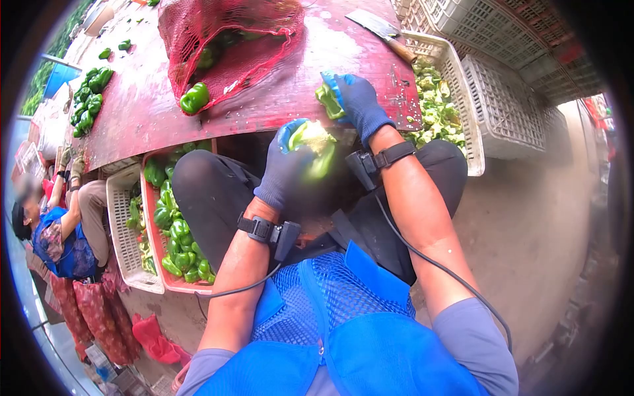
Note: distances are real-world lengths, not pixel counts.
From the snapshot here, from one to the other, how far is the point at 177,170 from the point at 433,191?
412 millimetres

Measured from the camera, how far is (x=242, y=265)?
0.967 ft

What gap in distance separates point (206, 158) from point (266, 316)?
0.294 metres

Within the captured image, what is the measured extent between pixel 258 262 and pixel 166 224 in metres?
0.493

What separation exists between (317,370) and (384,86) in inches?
20.92

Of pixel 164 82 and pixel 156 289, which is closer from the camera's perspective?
pixel 164 82

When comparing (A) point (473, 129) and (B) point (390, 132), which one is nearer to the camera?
(B) point (390, 132)

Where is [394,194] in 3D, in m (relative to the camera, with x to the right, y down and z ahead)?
(0.125, -0.012, 0.296)

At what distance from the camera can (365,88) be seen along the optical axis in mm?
302

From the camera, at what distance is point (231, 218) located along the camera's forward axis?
1.093 ft

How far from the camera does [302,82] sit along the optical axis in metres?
0.417

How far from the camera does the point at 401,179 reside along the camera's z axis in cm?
28.2

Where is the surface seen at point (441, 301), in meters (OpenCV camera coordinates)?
(0.160, 0.124, 0.194)

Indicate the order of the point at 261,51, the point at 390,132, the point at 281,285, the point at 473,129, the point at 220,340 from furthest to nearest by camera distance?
the point at 473,129 > the point at 261,51 > the point at 281,285 > the point at 390,132 > the point at 220,340

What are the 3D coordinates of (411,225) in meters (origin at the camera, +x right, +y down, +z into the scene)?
(0.143, 0.034, 0.272)

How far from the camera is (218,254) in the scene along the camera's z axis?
1.139ft

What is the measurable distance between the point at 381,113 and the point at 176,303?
1291mm

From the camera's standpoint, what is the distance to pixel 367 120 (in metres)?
0.295

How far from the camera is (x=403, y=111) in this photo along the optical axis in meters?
0.398

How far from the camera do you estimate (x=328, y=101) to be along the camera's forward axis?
389 mm

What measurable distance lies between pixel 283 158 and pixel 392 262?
269 mm

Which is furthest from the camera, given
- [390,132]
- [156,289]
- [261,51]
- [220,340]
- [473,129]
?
[156,289]
